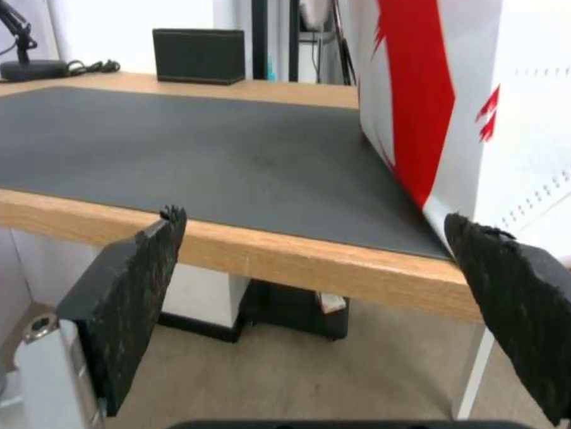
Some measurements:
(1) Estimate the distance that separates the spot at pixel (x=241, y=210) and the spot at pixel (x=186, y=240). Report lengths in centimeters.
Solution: They're about 4.9 centimeters apart.
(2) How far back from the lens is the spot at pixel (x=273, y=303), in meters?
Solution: 1.354 meters.
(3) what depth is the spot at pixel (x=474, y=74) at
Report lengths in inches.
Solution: It's roughly 6.7 inches from the lens.
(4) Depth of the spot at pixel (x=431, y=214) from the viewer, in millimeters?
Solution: Roughly 211 millimeters.
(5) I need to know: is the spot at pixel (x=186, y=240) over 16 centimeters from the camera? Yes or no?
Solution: yes
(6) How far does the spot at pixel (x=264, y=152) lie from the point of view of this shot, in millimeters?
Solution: About 370 millimeters from the camera.
